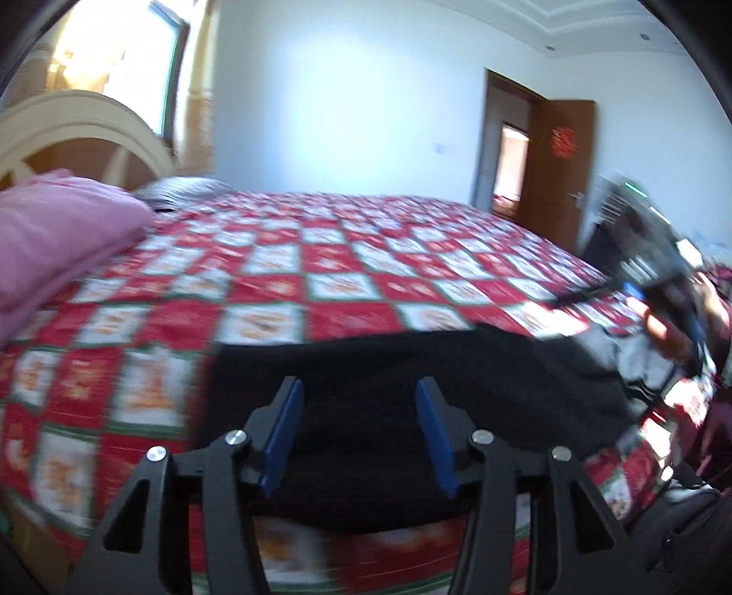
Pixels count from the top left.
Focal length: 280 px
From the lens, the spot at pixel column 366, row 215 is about 2.9 feet away.
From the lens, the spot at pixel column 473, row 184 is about 8.0 feet away.
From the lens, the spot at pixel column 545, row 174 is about 7.4 feet away.
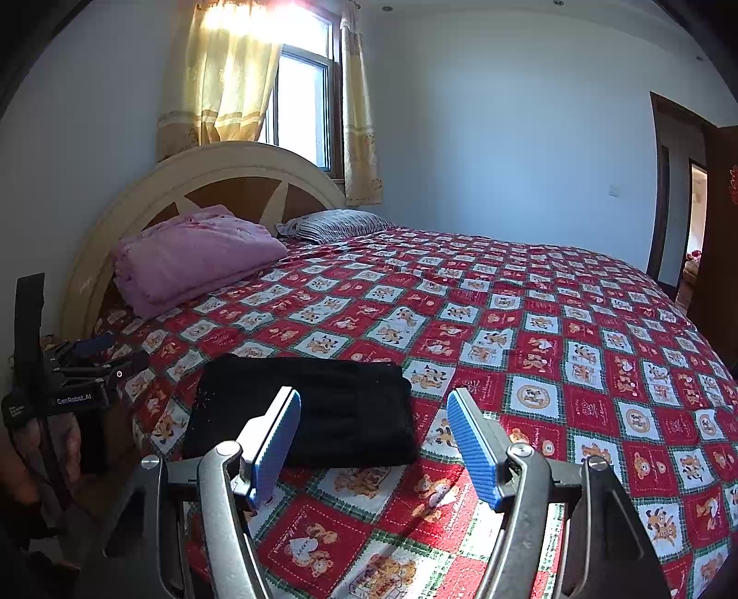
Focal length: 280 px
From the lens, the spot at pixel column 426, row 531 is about 0.7 feet away.
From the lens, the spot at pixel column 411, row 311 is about 2.0 feet away.
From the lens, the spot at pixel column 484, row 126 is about 5.9 feet away.
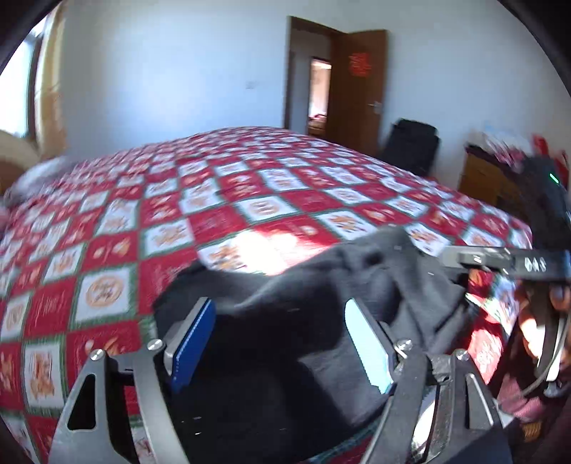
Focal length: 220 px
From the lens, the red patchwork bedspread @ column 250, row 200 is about 1.3 feet away.
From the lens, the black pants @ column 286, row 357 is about 0.4 feet away.
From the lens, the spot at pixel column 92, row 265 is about 0.7 feet away.
